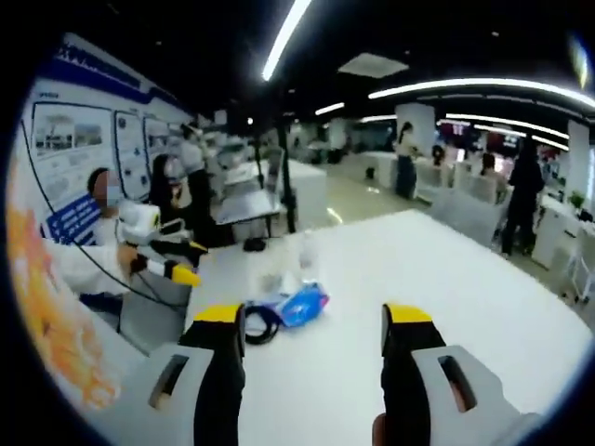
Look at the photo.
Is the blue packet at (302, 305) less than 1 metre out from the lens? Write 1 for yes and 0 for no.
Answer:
1
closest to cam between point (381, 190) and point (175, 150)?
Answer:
Point (175, 150) is in front.
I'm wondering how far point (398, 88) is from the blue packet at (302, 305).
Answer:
They're about 4.89 metres apart.
